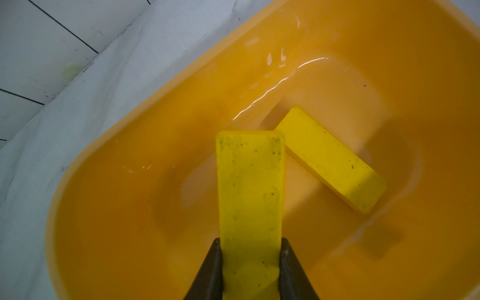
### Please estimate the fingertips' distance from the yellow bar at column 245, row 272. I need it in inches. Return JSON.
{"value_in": 0.9}

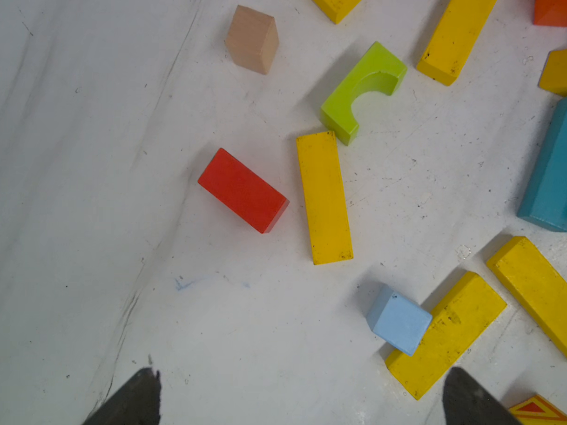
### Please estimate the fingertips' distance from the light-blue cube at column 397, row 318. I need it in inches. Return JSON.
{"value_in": 5.3}

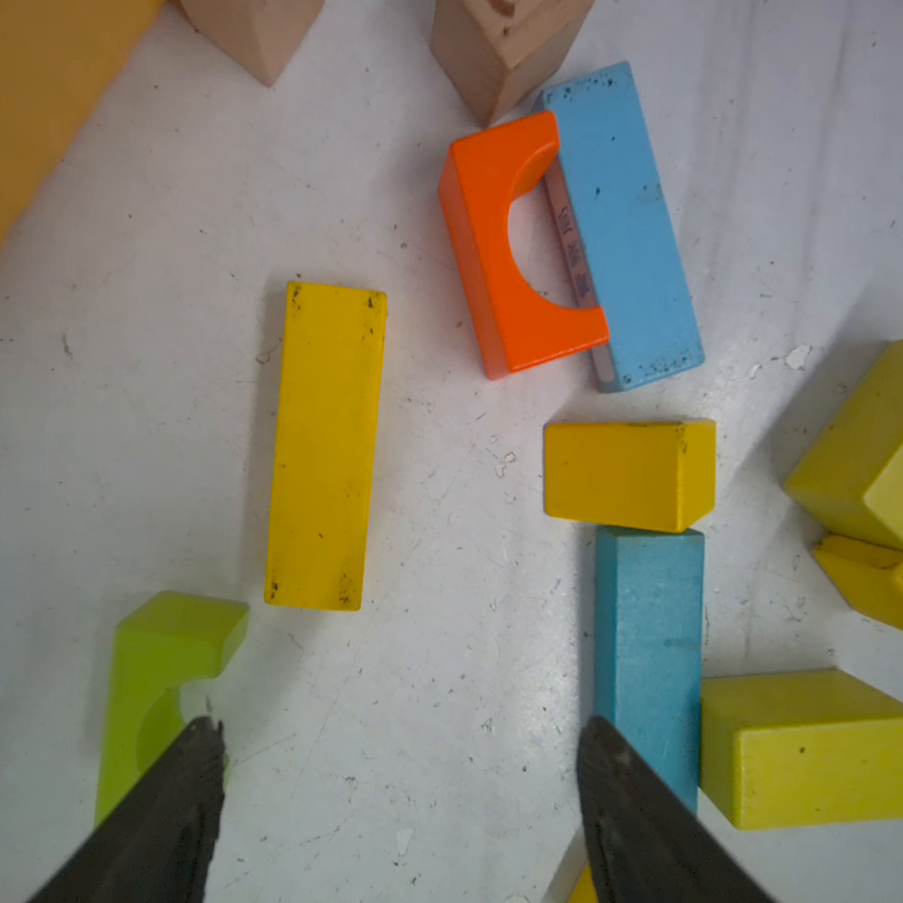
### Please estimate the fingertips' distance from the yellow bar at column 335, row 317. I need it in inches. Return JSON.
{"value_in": 4.0}

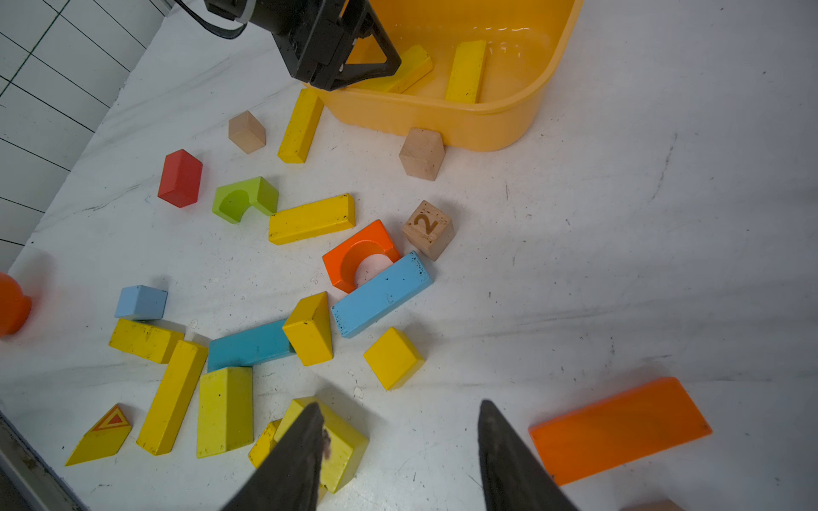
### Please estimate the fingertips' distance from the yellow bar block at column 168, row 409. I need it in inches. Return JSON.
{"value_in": 11.2}

